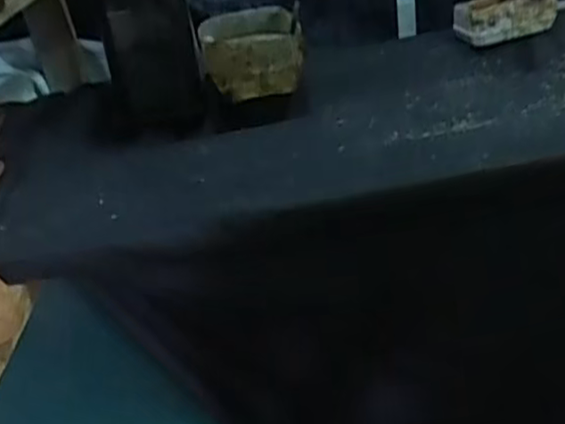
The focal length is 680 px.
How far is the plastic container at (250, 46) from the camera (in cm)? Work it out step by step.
Opposite edges: (202, 60), (303, 44)
Actual size: about 13.7 cm
Apparent size = sqrt((303 - 202)^2 + (60 - 44)^2) = 102 px
Depth = focal length * actual size / apparent size = 680 * 13.7 / 102 = 91.3 cm
